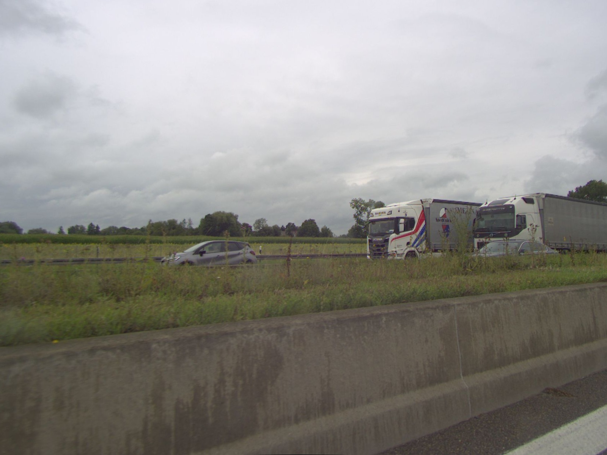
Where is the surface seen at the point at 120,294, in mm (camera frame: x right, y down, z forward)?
(-1764, 616, 3587)

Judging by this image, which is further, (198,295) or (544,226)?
(544,226)

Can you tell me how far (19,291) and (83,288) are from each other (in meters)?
0.46

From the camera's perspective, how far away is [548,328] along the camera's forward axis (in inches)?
152

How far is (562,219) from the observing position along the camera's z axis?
22.1 m

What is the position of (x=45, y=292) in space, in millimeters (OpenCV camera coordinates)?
(-2339, 565, 3375)

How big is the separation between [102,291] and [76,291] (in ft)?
0.73

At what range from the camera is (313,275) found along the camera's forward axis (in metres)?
4.62

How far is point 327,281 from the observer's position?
4586mm

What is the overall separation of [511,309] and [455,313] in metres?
0.85

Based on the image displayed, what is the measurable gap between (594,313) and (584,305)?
184 millimetres

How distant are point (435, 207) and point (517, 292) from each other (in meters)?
20.1

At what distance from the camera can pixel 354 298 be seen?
3.04 metres

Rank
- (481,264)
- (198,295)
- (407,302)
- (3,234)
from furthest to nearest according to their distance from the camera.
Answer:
(3,234) > (481,264) > (198,295) > (407,302)

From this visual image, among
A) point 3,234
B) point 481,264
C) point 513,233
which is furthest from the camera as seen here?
point 3,234

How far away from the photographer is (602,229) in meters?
24.8

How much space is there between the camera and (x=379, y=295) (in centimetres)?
319

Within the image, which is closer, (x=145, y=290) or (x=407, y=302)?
(x=407, y=302)

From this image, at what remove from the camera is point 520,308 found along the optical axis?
370cm

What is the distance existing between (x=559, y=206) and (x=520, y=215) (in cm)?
409

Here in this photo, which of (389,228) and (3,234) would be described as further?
(3,234)

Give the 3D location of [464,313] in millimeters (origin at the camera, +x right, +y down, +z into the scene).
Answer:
(1415, 727, 3283)

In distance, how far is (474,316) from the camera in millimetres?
3366
